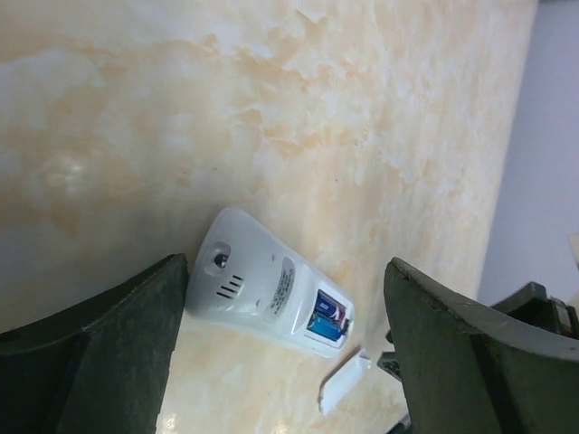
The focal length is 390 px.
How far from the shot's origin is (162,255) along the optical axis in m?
0.146

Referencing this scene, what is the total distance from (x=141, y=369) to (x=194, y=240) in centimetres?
6.1

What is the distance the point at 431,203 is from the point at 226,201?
292 millimetres

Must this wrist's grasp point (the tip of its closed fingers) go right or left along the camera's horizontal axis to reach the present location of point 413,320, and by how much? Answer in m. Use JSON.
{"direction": "right", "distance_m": 0.039}

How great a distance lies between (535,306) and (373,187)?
0.139m

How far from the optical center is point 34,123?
0.104 m

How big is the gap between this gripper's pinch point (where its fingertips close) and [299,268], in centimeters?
3.5

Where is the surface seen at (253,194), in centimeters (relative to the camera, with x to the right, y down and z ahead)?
(-1.7, -1.0, 18.1)

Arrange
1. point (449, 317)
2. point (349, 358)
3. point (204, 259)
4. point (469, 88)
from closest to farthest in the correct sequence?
point (449, 317) → point (204, 259) → point (349, 358) → point (469, 88)

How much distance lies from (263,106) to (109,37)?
7.4 centimetres

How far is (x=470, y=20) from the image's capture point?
1.321 ft

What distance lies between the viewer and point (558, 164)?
719mm

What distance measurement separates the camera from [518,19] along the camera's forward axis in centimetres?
59.0

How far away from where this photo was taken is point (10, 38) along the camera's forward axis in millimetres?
96

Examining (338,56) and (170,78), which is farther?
(338,56)

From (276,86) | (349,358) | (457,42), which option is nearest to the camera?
(276,86)

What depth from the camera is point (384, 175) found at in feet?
0.969

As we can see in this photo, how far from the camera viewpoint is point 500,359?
0.071 meters

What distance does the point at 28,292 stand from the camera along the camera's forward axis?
0.110 m

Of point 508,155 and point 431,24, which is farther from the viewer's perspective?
point 508,155

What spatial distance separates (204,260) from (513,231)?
2.487 feet

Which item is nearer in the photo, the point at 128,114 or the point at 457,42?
the point at 128,114

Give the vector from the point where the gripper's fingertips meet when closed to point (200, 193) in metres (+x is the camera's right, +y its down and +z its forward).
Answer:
(-0.032, -0.029, 0.006)

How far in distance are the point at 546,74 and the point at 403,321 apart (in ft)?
2.716

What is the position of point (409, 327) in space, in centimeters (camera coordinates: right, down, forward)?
(3.6, 3.3, 11.7)

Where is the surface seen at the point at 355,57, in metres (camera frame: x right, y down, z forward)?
(0.039, -0.095, 0.233)

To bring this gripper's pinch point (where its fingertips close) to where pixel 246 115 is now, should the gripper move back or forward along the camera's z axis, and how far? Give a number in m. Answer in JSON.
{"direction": "forward", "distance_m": 0.019}
